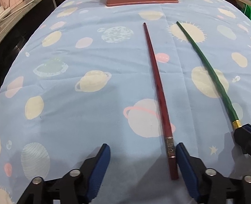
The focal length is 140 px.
the dark red chopstick at (159, 96) camera range - 14 cm
the dark red chopstick at (159, 96) distance from the blue planet-print tablecloth at (73, 120) - 10 cm
the blue planet-print tablecloth at (73, 120) depth (from camera) - 14 cm
estimated 3D distance, the surface at (93, 59) to the surface at (60, 57) - 6 cm
